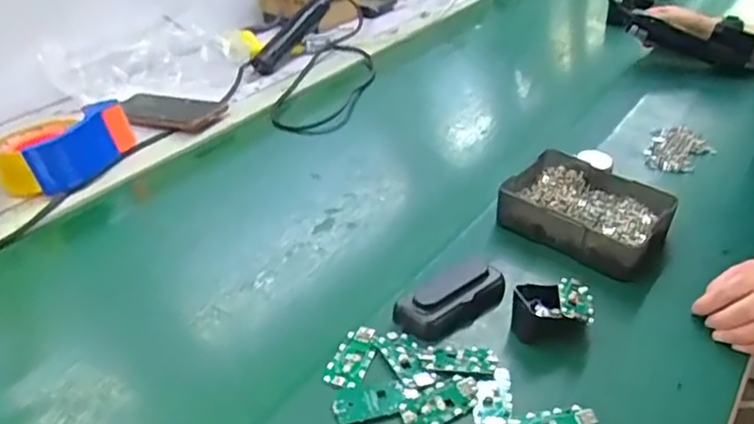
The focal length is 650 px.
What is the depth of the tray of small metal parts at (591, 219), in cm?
69.1
